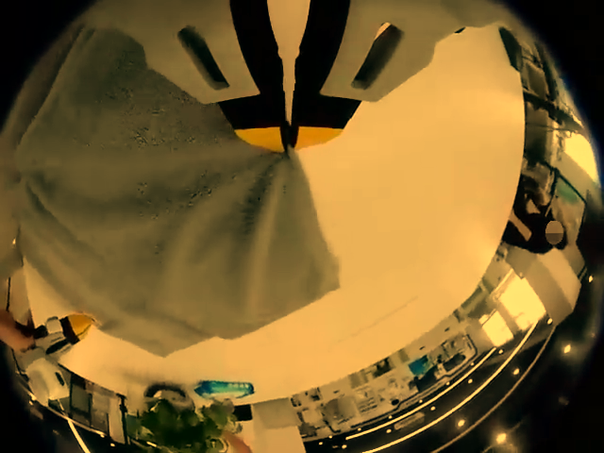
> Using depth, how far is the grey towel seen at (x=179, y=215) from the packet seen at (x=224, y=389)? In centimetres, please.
approximately 55.2 centimetres
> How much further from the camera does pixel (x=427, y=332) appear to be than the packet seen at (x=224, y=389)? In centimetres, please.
approximately 132.0 centimetres
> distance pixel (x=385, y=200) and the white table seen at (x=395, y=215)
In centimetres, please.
approximately 3.0 centimetres
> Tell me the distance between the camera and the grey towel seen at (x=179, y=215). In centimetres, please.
approximately 12.4 centimetres
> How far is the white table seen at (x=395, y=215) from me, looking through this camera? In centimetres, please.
approximately 20.1 centimetres
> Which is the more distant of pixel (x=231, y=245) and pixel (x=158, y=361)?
pixel (x=158, y=361)
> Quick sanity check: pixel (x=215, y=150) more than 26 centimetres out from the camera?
nope
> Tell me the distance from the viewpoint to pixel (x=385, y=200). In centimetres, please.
approximately 18.5 centimetres
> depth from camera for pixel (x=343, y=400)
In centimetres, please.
approximately 227.8 centimetres
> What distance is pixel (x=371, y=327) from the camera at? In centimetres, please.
approximately 39.4 centimetres
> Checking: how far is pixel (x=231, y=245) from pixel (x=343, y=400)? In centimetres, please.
approximately 351.2 centimetres
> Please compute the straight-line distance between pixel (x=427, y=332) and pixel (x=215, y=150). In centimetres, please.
approximately 258.4 centimetres
